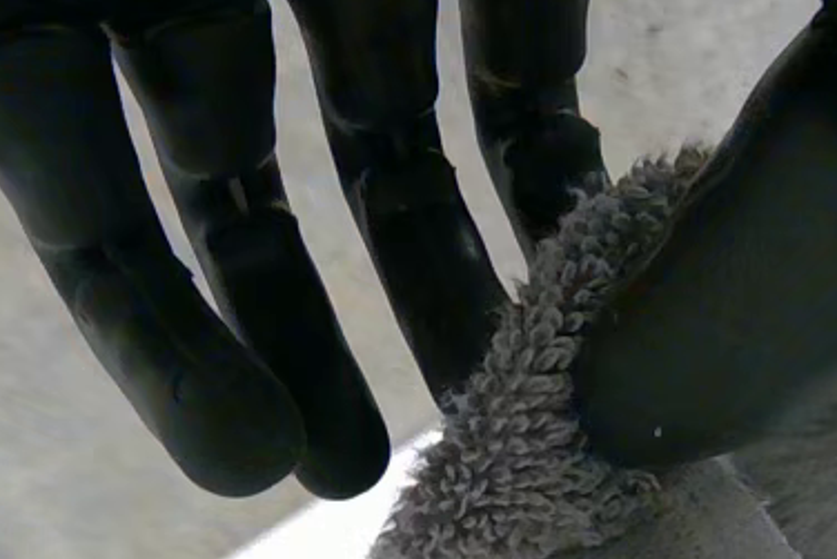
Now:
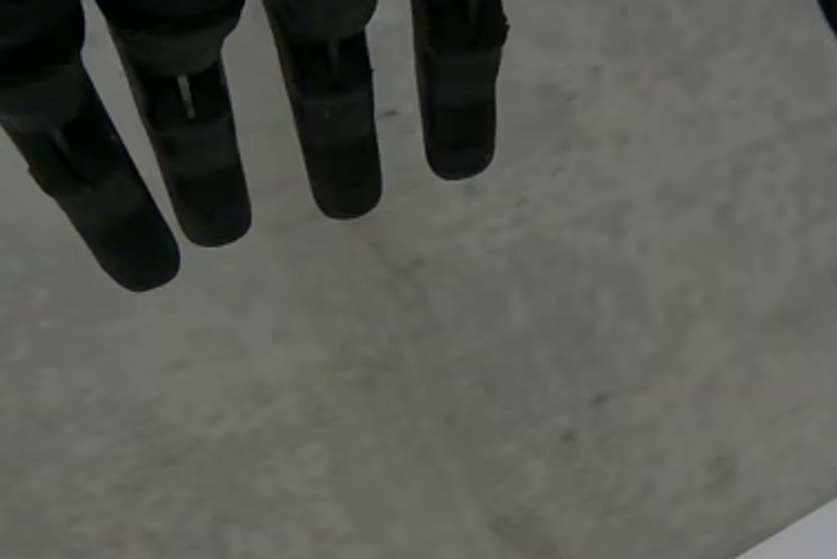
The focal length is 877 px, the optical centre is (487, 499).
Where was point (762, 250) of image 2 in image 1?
out of view
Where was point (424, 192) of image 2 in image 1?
out of view
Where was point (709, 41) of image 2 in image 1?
out of view
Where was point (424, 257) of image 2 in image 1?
out of view
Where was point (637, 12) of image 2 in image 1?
out of view
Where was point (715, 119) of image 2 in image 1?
out of view
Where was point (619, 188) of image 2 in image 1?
out of view
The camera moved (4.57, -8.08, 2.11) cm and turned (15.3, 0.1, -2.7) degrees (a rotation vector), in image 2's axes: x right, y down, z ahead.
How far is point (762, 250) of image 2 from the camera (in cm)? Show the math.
In image 1: out of view, so can't triangulate
Depth ≈ 73.7 cm
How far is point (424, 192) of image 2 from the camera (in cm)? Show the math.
In image 1: out of view, so can't triangulate
Depth ≈ 64.6 cm
